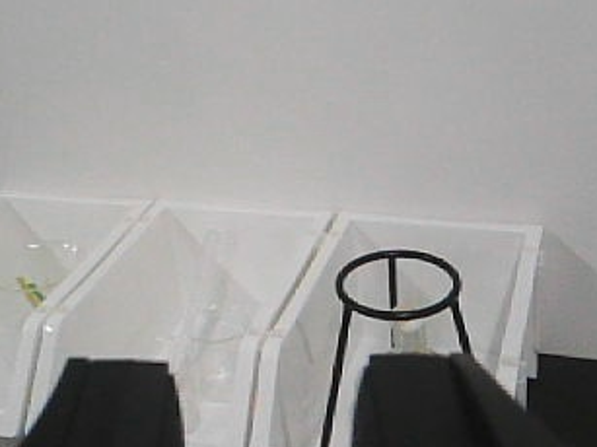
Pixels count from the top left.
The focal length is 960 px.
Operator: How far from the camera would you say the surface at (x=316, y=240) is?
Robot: 28.8 inches
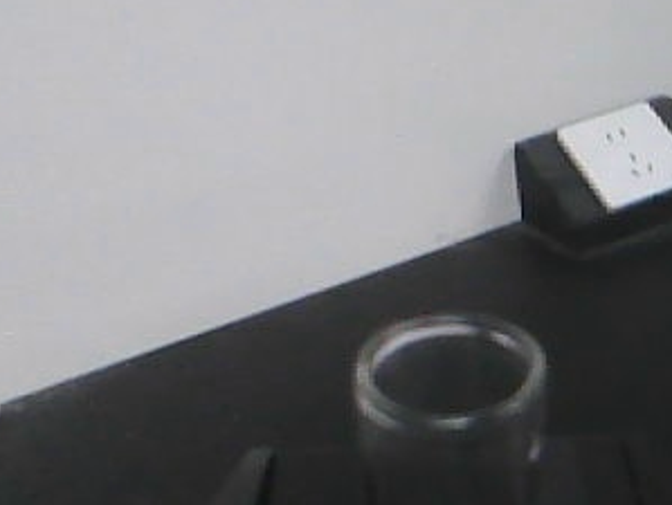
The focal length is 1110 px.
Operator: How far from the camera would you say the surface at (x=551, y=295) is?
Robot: 30.4 inches
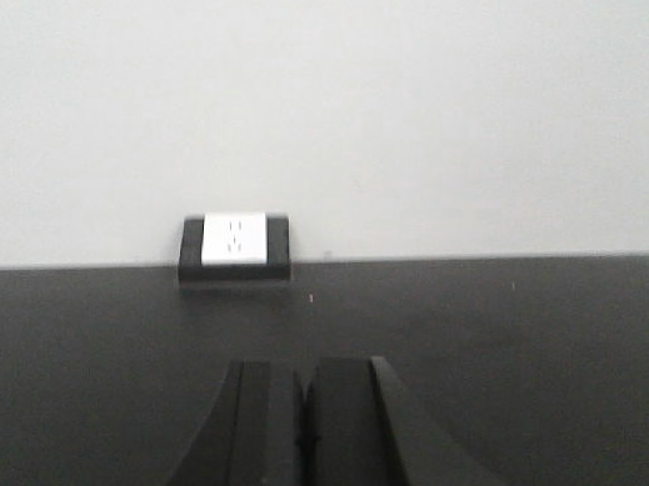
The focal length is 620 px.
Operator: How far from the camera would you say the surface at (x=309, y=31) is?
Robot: 31.7 inches
